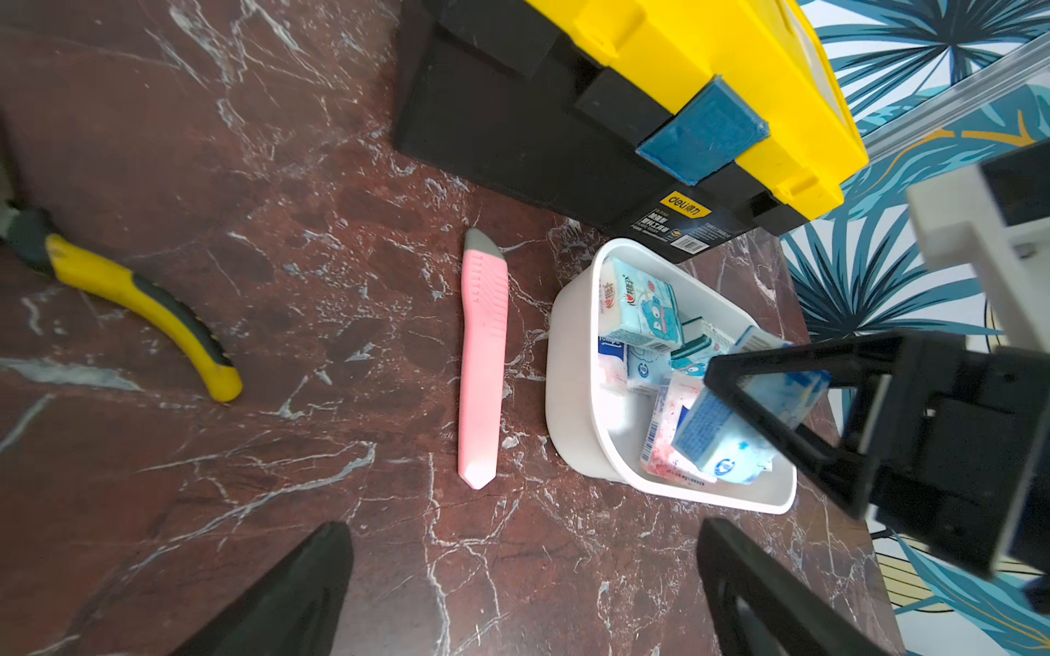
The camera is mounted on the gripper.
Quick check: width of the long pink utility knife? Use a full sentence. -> The physical width of the long pink utility knife comes out to 2.8cm.
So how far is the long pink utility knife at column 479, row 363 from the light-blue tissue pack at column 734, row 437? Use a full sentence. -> The long pink utility knife and the light-blue tissue pack sit about 15.6cm from each other.
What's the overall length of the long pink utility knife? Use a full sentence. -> The physical length of the long pink utility knife comes to roughly 15.5cm.
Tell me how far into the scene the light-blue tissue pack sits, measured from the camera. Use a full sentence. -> Seen from the camera, the light-blue tissue pack lies at a depth of 21.3cm.
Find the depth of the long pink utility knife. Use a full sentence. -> The z-distance from the camera to the long pink utility knife is 23.3cm.
